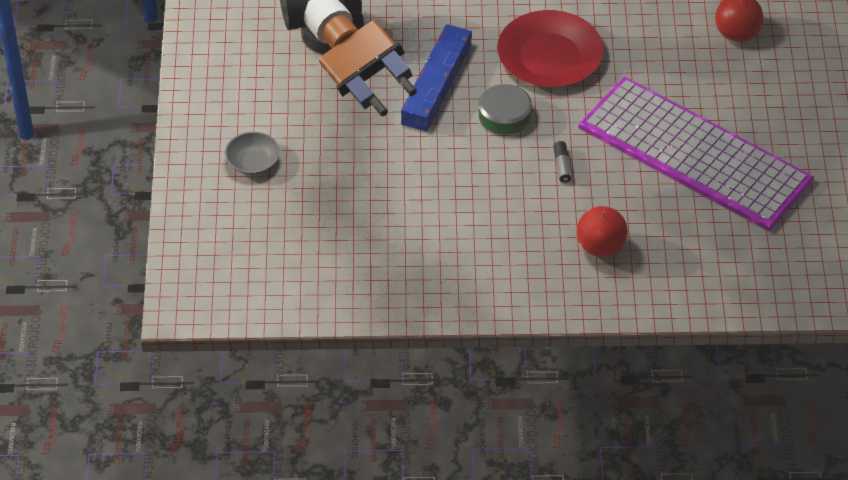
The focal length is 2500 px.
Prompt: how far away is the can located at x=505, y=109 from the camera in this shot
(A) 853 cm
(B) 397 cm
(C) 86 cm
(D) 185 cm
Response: B

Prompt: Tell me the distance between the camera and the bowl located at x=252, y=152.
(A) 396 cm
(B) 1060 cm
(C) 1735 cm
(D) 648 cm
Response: A

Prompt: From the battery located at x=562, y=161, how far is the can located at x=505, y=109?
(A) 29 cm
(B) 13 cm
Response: B

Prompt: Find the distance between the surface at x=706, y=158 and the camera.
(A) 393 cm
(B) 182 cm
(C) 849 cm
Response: A

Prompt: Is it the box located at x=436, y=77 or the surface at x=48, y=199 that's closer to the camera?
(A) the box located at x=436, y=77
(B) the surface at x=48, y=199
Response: A

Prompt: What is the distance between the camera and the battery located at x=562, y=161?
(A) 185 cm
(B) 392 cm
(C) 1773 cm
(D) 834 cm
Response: B

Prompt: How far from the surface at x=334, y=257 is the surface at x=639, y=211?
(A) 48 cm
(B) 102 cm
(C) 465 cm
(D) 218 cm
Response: A

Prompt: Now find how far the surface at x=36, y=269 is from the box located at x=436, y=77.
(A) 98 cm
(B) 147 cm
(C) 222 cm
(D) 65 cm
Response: A

